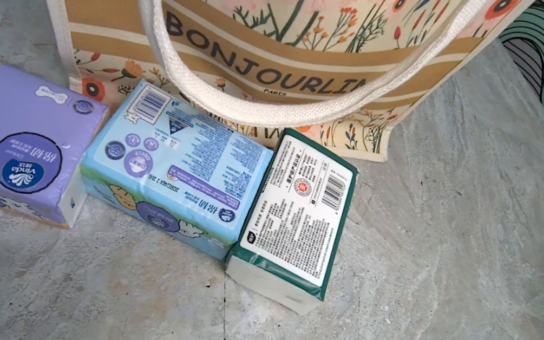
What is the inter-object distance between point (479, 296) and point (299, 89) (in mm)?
320

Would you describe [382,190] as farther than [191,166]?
Yes

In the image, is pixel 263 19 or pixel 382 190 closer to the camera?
pixel 263 19

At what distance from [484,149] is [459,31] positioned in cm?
31.2

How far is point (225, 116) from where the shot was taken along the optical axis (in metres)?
0.288

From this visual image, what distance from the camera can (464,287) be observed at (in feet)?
1.371

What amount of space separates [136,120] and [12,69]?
105 mm

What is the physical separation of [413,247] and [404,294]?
2.24 inches

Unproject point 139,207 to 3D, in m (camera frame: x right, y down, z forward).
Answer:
(-0.114, 0.032, 0.312)

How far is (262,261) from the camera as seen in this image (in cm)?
29.5

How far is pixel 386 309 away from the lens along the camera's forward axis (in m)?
0.372

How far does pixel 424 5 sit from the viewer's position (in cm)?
27.1

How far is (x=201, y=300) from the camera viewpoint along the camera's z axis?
1.047ft

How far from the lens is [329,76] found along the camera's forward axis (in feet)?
1.007

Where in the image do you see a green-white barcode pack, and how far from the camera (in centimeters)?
(297, 217), 32.0 centimeters

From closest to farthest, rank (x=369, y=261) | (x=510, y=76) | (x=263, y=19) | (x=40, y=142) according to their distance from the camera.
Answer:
(x=263, y=19) < (x=40, y=142) < (x=369, y=261) < (x=510, y=76)

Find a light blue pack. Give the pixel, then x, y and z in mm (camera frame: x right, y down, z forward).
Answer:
(173, 172), at (-82, 4, 306)

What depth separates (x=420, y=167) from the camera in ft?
1.584

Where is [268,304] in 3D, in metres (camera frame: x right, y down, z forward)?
(-0.003, 0.122, 0.337)
